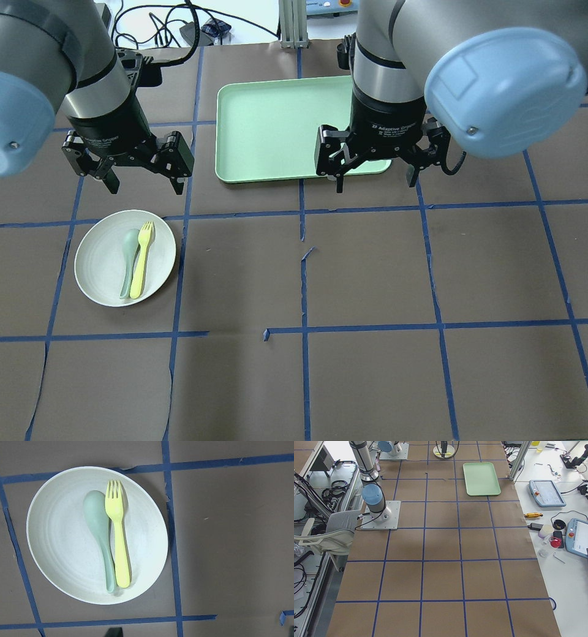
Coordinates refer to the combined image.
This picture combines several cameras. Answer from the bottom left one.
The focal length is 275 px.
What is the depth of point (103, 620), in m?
0.461
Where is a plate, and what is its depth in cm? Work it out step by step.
Position in the image: (57, 543)
Opposite edges: (44, 483), (148, 587)
Size in the image = √((148 − 44)² + (587 − 483)²) = 147 px
Real size ≈ 19.8 cm
Depth = focal length × real size / size in the image = 275 × 19.8 / 147 = 37.0 cm
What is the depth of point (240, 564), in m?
0.420
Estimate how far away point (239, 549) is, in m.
0.412
